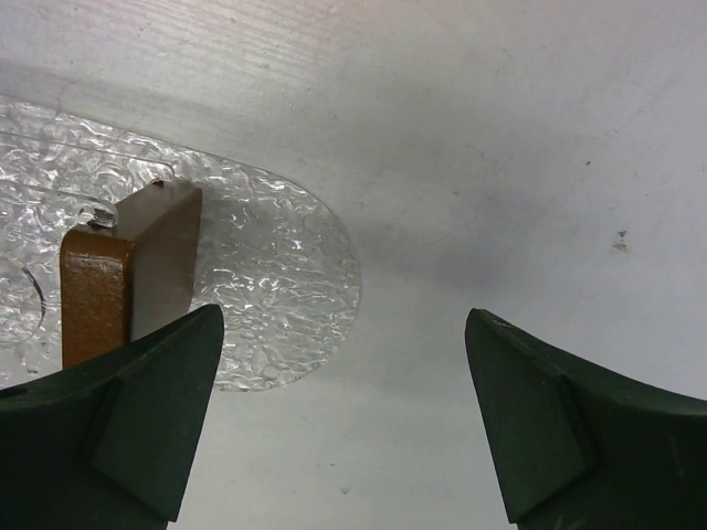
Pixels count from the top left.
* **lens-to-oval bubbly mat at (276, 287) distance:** 21 centimeters.
